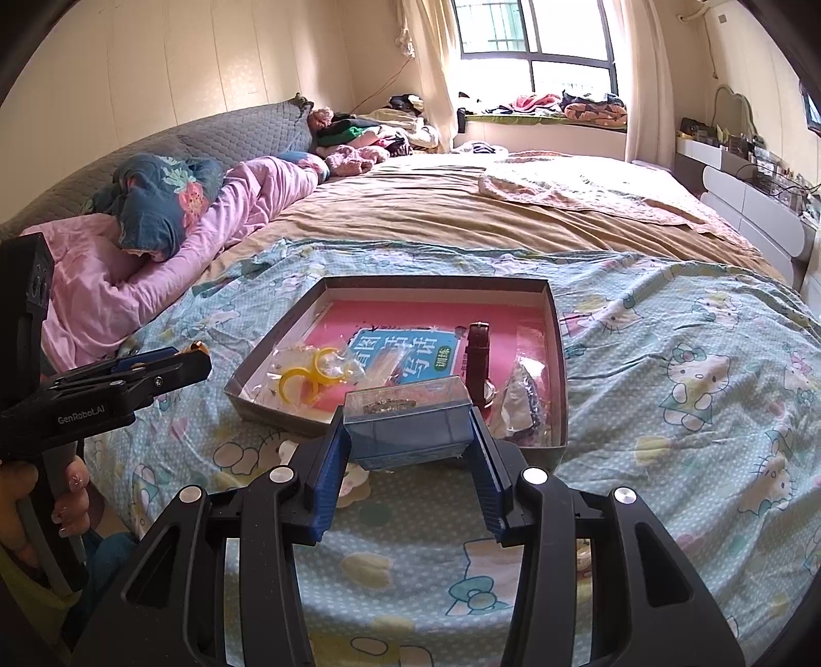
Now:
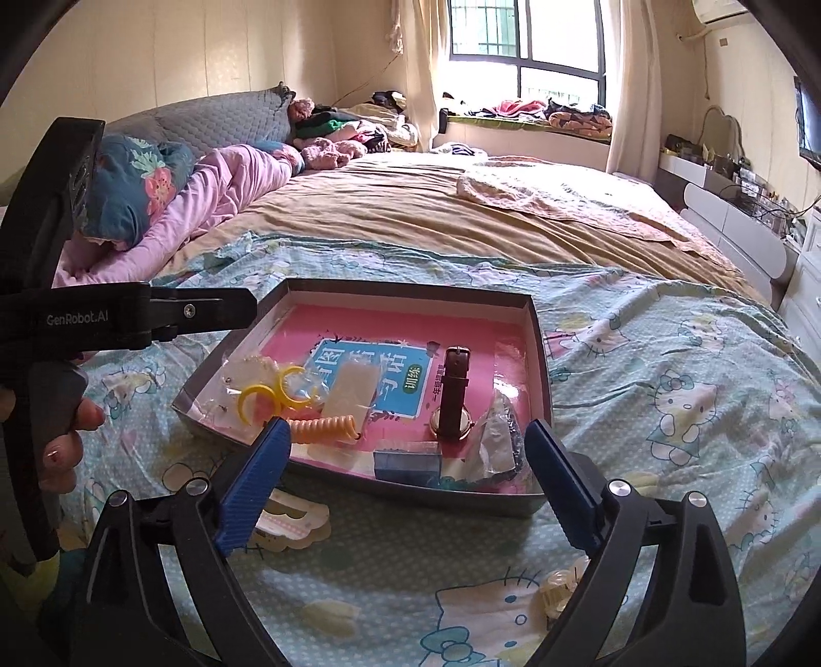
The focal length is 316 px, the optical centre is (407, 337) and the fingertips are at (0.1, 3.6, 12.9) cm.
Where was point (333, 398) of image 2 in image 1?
[370, 376]
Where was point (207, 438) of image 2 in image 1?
[254, 419]
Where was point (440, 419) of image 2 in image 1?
[466, 386]
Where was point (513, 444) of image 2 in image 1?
[531, 406]
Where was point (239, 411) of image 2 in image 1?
[281, 392]
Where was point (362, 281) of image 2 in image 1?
[393, 276]
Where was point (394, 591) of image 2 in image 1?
[426, 543]
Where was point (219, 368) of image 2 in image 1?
[266, 358]
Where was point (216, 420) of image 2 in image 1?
[266, 403]
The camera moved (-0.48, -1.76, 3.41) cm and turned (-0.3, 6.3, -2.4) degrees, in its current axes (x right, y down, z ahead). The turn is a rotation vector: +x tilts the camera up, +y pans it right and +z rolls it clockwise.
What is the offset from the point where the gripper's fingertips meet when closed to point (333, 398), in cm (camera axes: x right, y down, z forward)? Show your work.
Same point in image 1: (370, 376)
Lens distortion: too large to triangulate
Depth by eye: about 25.1 cm
Right of the camera: about -6.1 cm
Down from the camera: about 5.0 cm
From the fingertips = (right, down, depth) - fingertips = (-6.1, 5.0, 25.1) - (0.1, 3.6, 12.9) = (-6.2, 1.4, 12.2) cm
If I closed now, would that point be between the fingertips? no
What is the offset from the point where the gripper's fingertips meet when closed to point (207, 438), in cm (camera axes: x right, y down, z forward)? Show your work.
Same point in image 1: (254, 419)
Lens distortion: too large to triangulate
Depth by eye: about 22.3 cm
Right of the camera: about -17.4 cm
Down from the camera: about 8.7 cm
From the fingertips = (right, down, depth) - fingertips = (-17.4, 8.7, 22.3) - (0.1, 3.6, 12.9) = (-17.5, 5.1, 9.4) cm
If I closed now, would that point be between the fingertips? no
